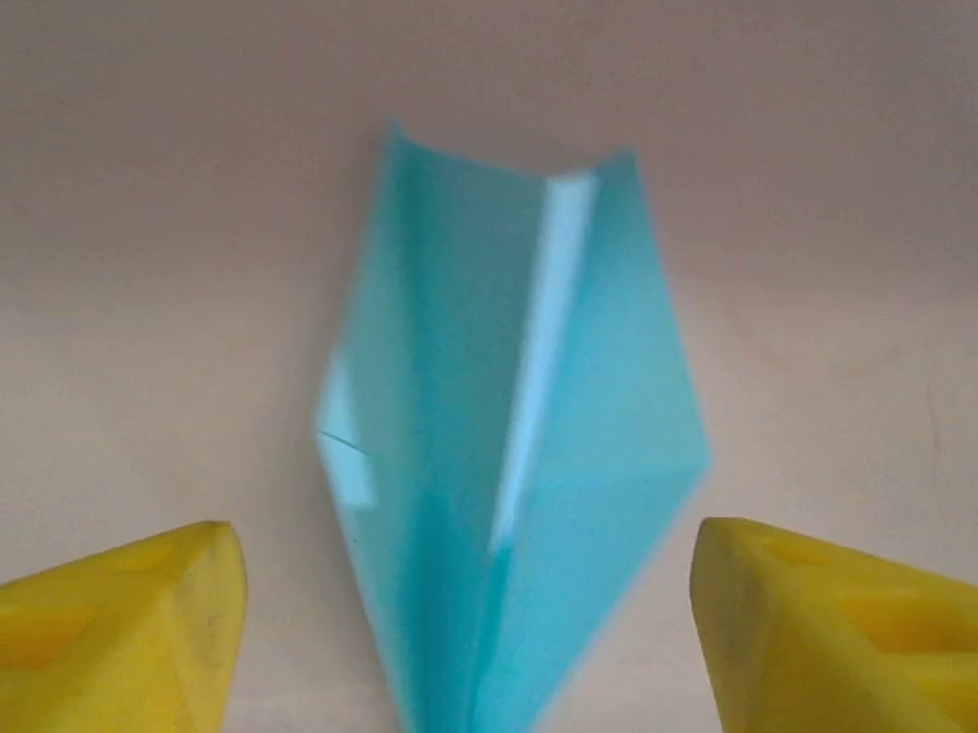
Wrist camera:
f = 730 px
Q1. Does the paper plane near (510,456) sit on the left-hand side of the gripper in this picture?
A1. No

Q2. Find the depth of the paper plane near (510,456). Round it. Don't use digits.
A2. Nineteen centimetres

